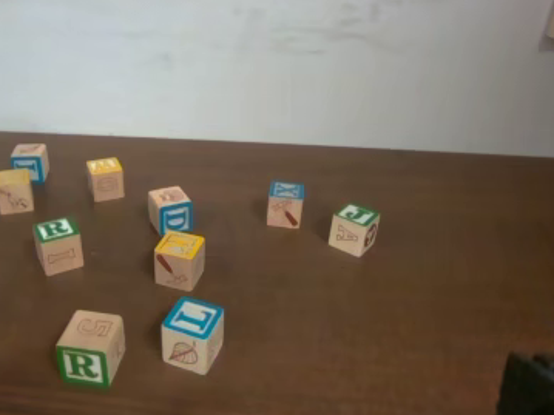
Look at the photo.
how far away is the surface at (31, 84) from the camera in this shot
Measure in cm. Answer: I'd say 57.2 cm.
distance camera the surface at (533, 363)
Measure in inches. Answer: 3.5 in or so.
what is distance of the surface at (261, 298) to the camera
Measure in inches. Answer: The surface at (261, 298) sits about 14.8 in away.
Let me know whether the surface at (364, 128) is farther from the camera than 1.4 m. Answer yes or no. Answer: no
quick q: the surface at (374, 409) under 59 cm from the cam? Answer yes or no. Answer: yes
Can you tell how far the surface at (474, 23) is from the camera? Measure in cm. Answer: That's 57.2 cm.
